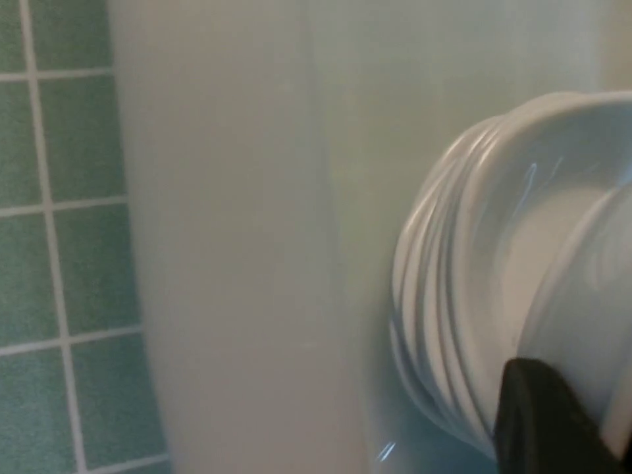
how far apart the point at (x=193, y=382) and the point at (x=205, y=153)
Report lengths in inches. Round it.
3
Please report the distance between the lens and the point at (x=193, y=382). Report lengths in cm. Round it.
23
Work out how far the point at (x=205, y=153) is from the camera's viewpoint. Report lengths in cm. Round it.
23
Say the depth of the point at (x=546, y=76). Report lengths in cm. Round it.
28
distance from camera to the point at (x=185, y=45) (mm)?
237
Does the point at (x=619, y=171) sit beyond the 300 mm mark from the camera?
No
